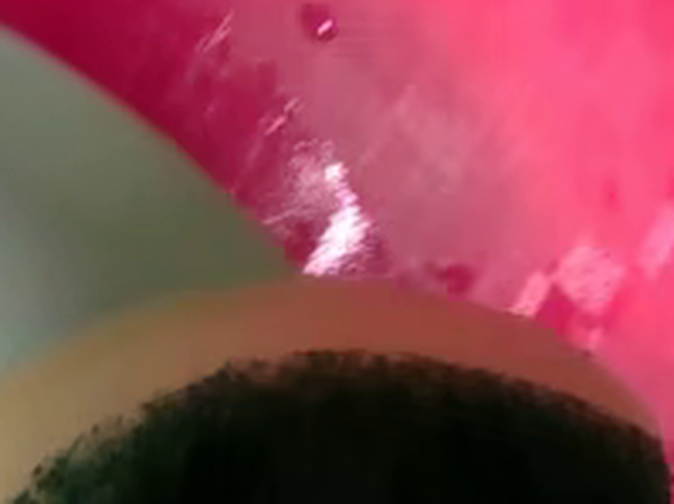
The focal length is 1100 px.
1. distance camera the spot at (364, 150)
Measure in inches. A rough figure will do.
Somewhere near 5 inches.
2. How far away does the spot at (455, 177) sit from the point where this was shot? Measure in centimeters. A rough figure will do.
The spot at (455, 177) sits about 14 centimeters away.
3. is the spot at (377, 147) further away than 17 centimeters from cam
no
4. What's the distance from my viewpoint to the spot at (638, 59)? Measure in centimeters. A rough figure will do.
Roughly 16 centimeters from the viewpoint.
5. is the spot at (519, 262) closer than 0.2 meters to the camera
yes
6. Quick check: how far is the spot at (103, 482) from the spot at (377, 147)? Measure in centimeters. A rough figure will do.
Around 7 centimeters, point to point.
